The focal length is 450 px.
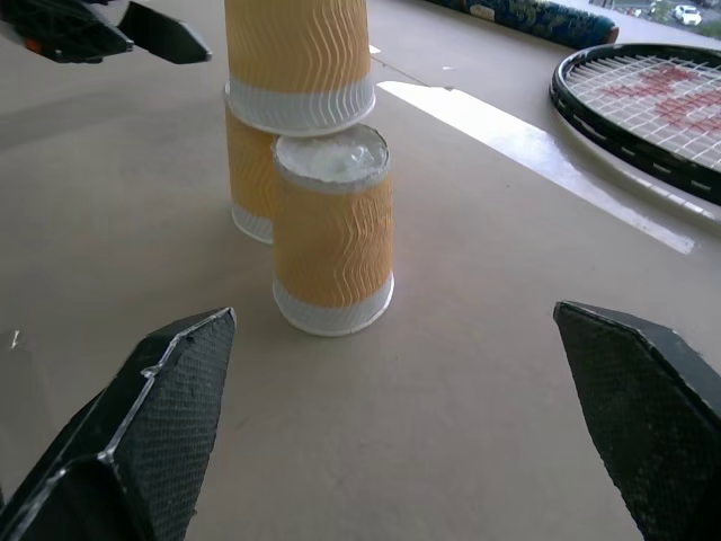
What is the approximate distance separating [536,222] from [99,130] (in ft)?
1.148

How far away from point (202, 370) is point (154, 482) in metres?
0.022

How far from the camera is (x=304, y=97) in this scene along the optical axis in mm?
192

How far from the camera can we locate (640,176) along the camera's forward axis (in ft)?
1.114

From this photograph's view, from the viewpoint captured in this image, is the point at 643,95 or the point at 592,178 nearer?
the point at 592,178

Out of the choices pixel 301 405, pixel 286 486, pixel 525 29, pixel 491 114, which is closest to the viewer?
pixel 286 486

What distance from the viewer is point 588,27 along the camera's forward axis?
50.2 cm

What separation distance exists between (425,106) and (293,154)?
26.0 cm

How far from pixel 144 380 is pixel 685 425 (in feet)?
0.256

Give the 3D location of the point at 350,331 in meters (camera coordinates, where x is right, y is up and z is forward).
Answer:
(-0.002, -0.032, 0.230)

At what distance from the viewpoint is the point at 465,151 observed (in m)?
0.358

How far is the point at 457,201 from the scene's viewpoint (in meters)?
0.311

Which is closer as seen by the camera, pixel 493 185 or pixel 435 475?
pixel 435 475

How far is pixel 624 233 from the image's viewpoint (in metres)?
0.291

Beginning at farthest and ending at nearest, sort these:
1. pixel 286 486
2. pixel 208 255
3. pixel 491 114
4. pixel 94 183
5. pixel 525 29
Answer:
pixel 525 29, pixel 491 114, pixel 94 183, pixel 208 255, pixel 286 486

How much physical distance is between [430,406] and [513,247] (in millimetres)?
123

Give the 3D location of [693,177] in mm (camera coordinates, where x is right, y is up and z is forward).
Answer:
(236, 65, 305)

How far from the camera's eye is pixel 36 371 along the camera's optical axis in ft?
0.694

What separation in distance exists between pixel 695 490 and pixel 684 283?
0.250 m

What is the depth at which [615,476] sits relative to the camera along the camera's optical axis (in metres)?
0.078

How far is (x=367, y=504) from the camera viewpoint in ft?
0.591

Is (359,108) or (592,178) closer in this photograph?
(359,108)

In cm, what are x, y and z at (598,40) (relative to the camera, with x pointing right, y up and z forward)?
(27.9, 26.3, 50.1)
